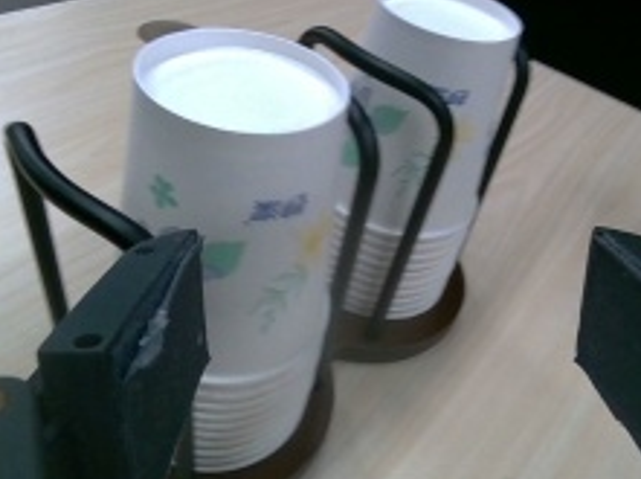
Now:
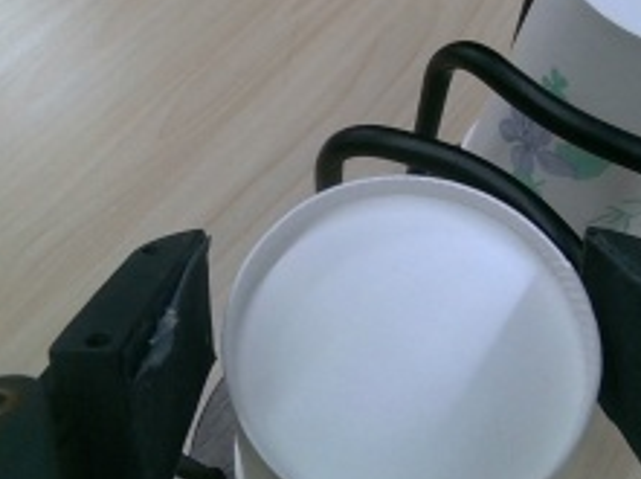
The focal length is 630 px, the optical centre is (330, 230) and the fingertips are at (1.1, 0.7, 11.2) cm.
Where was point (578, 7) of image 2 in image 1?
[388, 16]
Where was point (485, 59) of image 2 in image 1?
[334, 37]
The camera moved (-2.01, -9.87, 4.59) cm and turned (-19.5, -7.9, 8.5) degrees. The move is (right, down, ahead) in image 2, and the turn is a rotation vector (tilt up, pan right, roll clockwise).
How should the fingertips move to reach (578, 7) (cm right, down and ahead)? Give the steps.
In image 1: (388, 16)
Lens distortion: small
With the camera's turn undone = (388, 16) rotated by (19.5, 7.9, -8.5) degrees = (441, -291)
Parallax in y = -291 − 7 = -298 px
Pixels from centre = -291 − 230 = -521 px
Depth = (focal length × move down − pixels from centre × move ahead) ÷ parallax = (630 × (-9.87) − (-521) × 4.59) ÷ (-298) = (-6218.1 − (-2391.39)) ÷ (-298) = -3826.71 ÷ (-298) = 12.8 cm
Right of the camera = (x − centre x) × depth ÷ focal length = (578 − 330) × 12.8 ÷ 630 = 5.0 cm
Down from the camera = (y − centre y) × depth ÷ focal length = (7 − 230) × 12.8 ÷ 630 = -4.5 cm
From the fingertips = (right, down, depth) − fingertips = (5.0, -4.5, 12.8) − (1.1, 0.7, 11.2) = (3.9, -5.2, 1.6) cm
Would closing now pinch that exact spot? no
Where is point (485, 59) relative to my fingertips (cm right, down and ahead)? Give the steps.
In image 1: (334, 37)
Lens distortion: small
With the camera's turn undone = (334, 37) rotated by (19.5, 7.9, -8.5) degrees = (379, -244)
Parallax in y = -244 − 59 = -303 px
Pixels from centre = -244 − 230 = -474 px
Depth = (focal length × move down − pixels from centre × move ahead) ÷ parallax = (630 × (-9.87) − (-474) × 4.59) ÷ (-303) = (-6218.1 − (-2175.66)) ÷ (-303) = -4042.44 ÷ (-303) = 13.3 cm
Right of the camera = (x − centre x) × depth ÷ focal length = (485 − 330) × 13.3 ÷ 630 = 3.3 cm
Down from the camera = (y − centre y) × depth ÷ focal length = (59 − 230) × 13.3 ÷ 630 = -3.6 cm
From the fingertips = (right, down, depth) − fingertips = (3.3, -3.6, 13.3) − (1.1, 0.7, 11.2) = (2.2, -4.3, 2.1) cm
Would closing now pinch that exact spot? no
